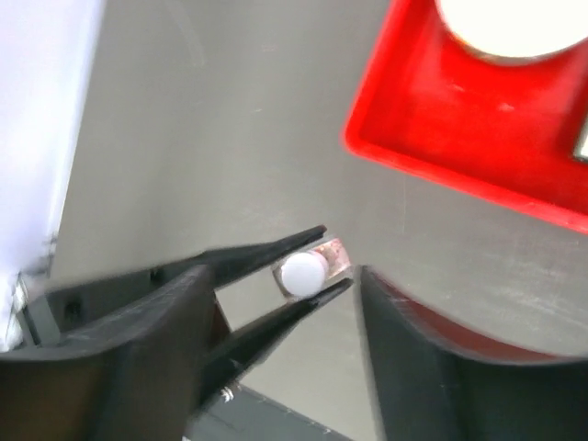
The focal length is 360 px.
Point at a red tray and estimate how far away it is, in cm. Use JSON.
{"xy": [479, 128], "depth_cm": 39.5}
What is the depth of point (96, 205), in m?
0.61
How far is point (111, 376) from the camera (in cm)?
6.6
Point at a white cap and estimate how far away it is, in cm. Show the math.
Location: (305, 270)
Edges: (305, 252), (305, 297)
Span in the image = 297 - 252 = 45 px
Actual span ≈ 2.1 cm
Distance = focal length * actual span / span in the image = 360 * 2.1 / 45 = 16.8 cm
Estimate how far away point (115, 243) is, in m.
0.60
